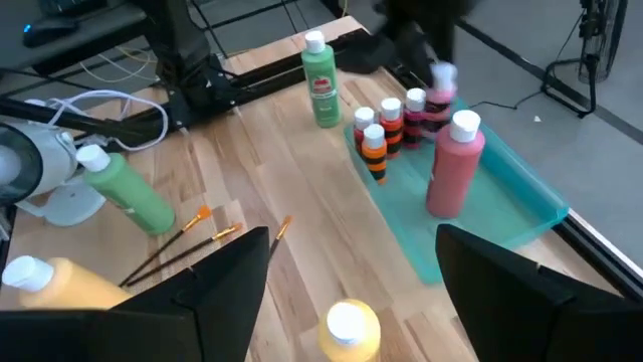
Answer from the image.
> What depth would a depth sensor at the camera report for pixel column 274, row 81, in cm?
About 67.0 cm
> What depth would a depth sensor at the camera report for pixel column 482, row 242, in cm?
About 8.9 cm
> What depth would a depth sensor at the camera report for pixel column 46, row 246, in cm?
About 50.7 cm
> What depth would a depth sensor at the camera report for pixel column 187, row 298, in cm?
About 6.0 cm
> What depth would a depth sensor at the camera report for pixel column 345, row 317, in cm?
About 23.2 cm
> What depth would a depth sensor at the camera report for pixel column 138, row 261, in cm?
About 47.0 cm
